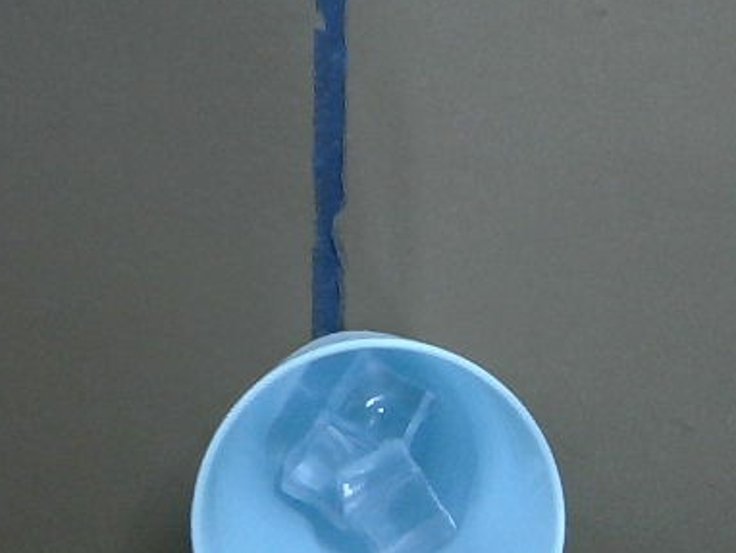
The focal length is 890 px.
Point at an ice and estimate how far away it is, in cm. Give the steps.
Pixel: (392, 509)
Endpoints: (351, 531), (428, 483)
Apparent size = √((428 - 351)² + (531 - 483)²) = 91 px
Real size ≈ 2.6 cm
Distance = focal length · real size / apparent size = 890 · 2.6 / 91 = 25.4 cm
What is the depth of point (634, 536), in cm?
26.6
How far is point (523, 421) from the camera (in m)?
0.184
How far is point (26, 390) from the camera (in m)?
0.263
